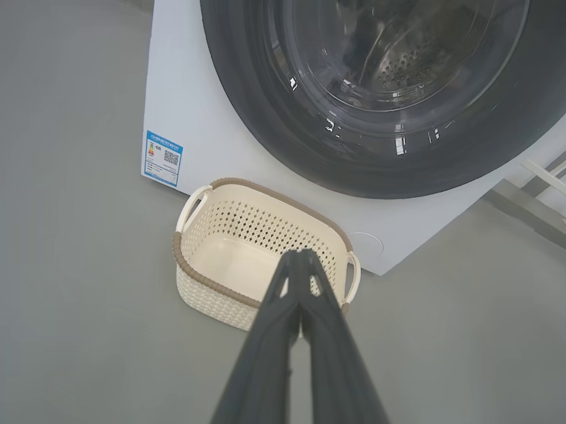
1. Between the basket at column 207, row 282 and the spot at pixel column 224, row 193, which is at greater depth?
the spot at pixel column 224, row 193
2. Find the depth of the spot at pixel column 460, row 196. Answer in cm.
about 46.4 centimetres
3. How far are the basket at column 207, row 282 and the spot at pixel column 466, row 79 from each other (cm)?
about 42.8 centimetres
4. the camera and the spot at pixel column 503, row 366 more than 100 centimetres apart? (Y/N)
N
5. Between the spot at pixel column 460, row 196 and the spot at pixel column 224, row 193, what's the distance (cm)?
about 40.6 centimetres
